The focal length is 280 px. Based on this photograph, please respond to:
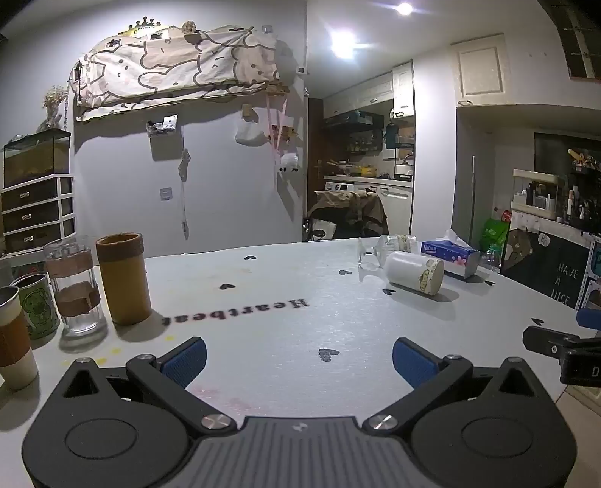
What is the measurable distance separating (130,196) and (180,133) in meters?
0.36

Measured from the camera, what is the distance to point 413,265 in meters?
0.46

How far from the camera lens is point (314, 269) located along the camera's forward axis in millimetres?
587

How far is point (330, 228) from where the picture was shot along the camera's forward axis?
143.5cm

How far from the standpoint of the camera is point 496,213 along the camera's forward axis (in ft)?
6.00

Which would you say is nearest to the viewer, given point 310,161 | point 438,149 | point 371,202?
point 371,202

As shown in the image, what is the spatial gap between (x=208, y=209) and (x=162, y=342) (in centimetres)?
102.5

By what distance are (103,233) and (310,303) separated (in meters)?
1.16

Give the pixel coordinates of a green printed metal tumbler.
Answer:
(35, 304)

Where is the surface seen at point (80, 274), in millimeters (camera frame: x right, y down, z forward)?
(-306, 33, 305)

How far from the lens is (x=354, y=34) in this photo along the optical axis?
63.42 inches

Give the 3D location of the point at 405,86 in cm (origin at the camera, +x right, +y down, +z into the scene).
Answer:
(86.4, -133.3, 198.0)

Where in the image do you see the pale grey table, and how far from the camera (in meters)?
[262,323], 0.368 meters

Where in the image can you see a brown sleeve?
(13, 338)

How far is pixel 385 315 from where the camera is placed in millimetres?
392

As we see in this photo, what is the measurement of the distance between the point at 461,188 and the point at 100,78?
7.196 feet

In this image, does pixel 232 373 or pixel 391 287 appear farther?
pixel 391 287

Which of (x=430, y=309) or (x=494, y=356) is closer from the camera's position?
(x=494, y=356)

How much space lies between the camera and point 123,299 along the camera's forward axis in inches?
13.17

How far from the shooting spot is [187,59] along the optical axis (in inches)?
40.11
